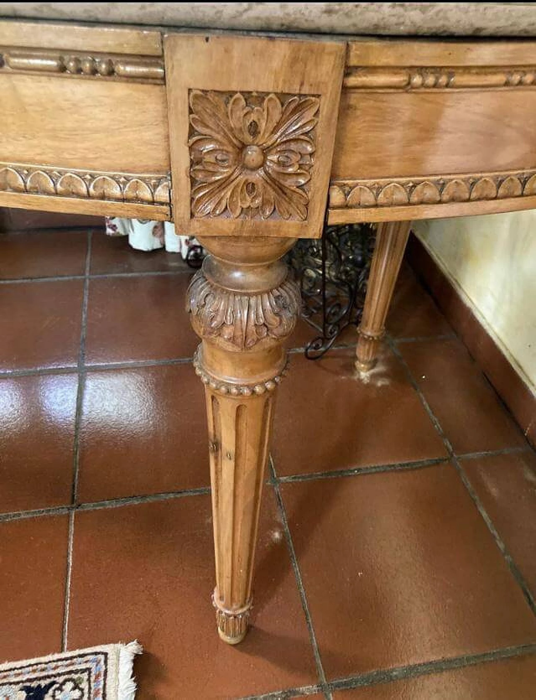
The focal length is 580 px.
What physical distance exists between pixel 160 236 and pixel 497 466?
1021 millimetres

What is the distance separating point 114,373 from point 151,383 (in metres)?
0.08

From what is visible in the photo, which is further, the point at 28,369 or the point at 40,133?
the point at 28,369

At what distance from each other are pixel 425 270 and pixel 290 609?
96 cm

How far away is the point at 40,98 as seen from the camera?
35 cm

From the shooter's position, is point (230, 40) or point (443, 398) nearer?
point (230, 40)

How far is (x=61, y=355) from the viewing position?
48.9 inches

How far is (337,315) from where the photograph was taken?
1.35 m

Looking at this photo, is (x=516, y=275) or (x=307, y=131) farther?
(x=516, y=275)

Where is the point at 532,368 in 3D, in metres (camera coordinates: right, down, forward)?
(0.51, 0.04, 1.12)

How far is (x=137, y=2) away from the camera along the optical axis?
1.03 feet

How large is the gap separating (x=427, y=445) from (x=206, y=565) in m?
0.47

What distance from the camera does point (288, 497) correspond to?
994mm

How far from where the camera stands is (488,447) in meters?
1.11

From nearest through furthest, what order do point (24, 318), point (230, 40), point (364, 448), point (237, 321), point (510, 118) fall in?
point (230, 40) → point (510, 118) → point (237, 321) → point (364, 448) → point (24, 318)

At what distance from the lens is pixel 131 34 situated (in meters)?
0.32

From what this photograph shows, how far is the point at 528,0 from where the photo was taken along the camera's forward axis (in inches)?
13.7

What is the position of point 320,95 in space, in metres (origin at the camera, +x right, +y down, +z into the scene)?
(0.03, -0.15, 0.34)

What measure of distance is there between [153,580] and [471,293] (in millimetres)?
907

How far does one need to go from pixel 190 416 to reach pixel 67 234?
799 millimetres

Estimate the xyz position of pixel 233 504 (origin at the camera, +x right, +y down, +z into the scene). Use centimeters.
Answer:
(-4, 17, 62)

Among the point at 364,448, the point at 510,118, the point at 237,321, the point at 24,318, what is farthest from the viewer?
the point at 24,318

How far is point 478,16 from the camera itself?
0.33m
